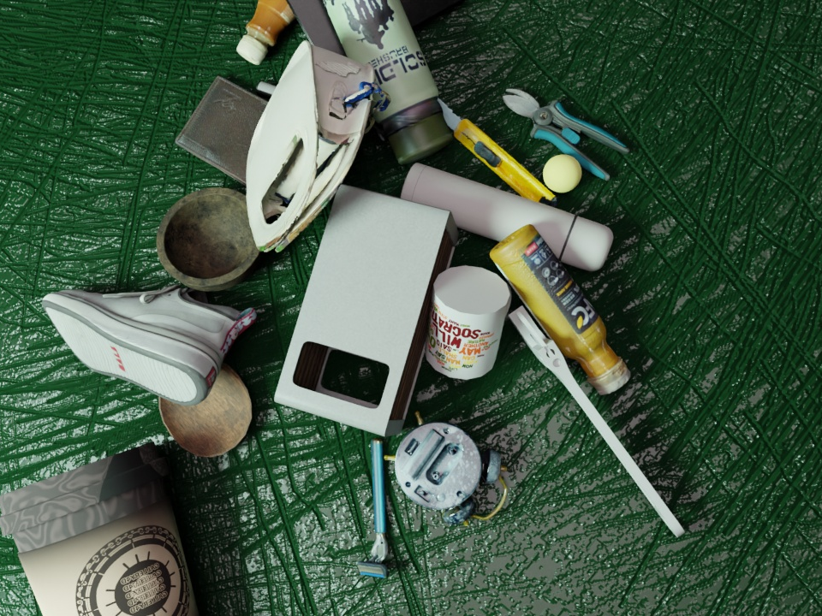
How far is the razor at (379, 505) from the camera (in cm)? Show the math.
Edges: (373, 439), (372, 577)
True span parallel to the image plane ≈ 14.8 cm
Apparent span = √((373 − 372)² + (577 − 439)²) = 138 px
Focal length ≈ 790 px
Distance = focal length × true span / apparent span = 790 × 14.8 / 138 = 84.7 cm
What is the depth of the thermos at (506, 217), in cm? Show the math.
Edges: (403, 184), (608, 252)
True span parallel to the image plane ≈ 23.0 cm
Apparent span = √((608 − 403)² + (252 − 184)²) = 216 px
Distance = focal length × true span / apparent span = 790 × 23.0 / 216 = 84.1 cm
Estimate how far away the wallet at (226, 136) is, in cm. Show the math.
Edges: (251, 92), (209, 164)
True span parallel to the image plane ≈ 9.7 cm
Apparent span = √((251 − 209)² + (164 − 92)²) = 83 px
Distance = focal length × true span / apparent span = 790 × 9.7 / 83 = 92.3 cm
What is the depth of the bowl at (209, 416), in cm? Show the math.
Edges: (169, 433), (249, 392)
True span parallel to the image plane ≈ 10.1 cm
Apparent span = √((249 − 169)² + (433 − 392)²) = 90 px
Distance = focal length × true span / apparent span = 790 × 10.1 / 90 = 88.7 cm
